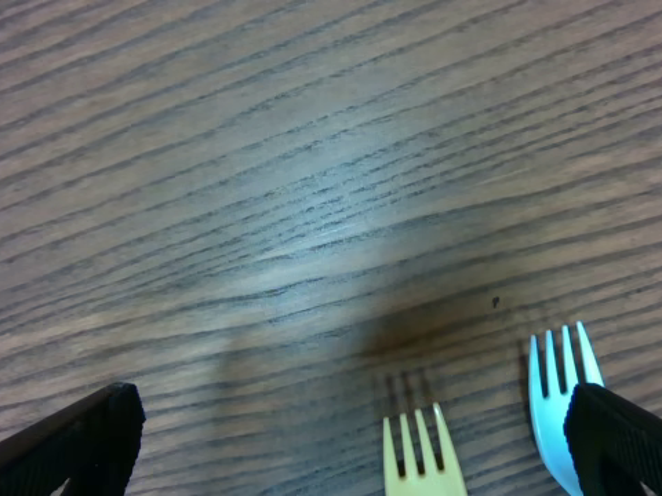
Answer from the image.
Find the distance between the spot at pixel (366, 218) and the spot at pixel (93, 453). Report lengths in metres. No need to be exact. Format: JSON -> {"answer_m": 0.10}
Work out whether the spot at pixel (93, 453) or the spot at pixel (319, 323) is the more distant one. Format: JSON -> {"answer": "spot at pixel (319, 323)"}
Tell me the distance from the camera to the spot at pixel (366, 218). Report lengths in metres. No need to be exact. Format: JSON -> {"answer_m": 0.15}
Give me the depth of the spot at pixel (410, 390). Report lengths in metres. No need to be exact. Format: JSON -> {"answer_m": 0.15}
How far off is the spot at pixel (246, 167) from whoever took this picture? Report lengths in metres. No need to be exact. Format: JSON -> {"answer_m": 0.15}
